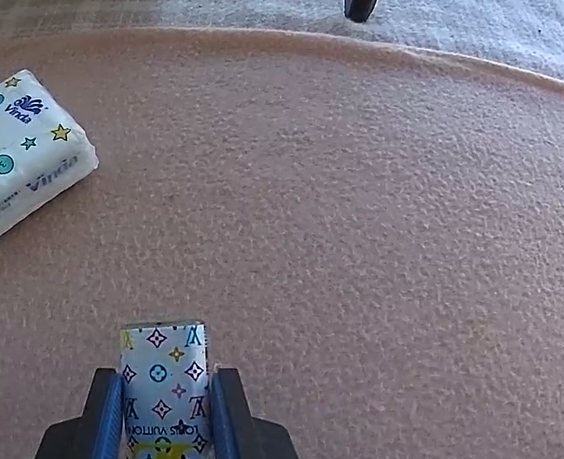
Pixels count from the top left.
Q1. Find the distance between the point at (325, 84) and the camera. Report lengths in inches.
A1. approximately 8.2 inches

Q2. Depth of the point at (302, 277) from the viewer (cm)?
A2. approximately 16.1 centimetres

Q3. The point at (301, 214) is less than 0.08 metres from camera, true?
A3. no

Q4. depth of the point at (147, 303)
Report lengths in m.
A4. approximately 0.151 metres

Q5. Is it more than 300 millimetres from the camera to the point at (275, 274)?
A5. no

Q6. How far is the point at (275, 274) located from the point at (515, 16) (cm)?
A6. approximately 24.0 centimetres

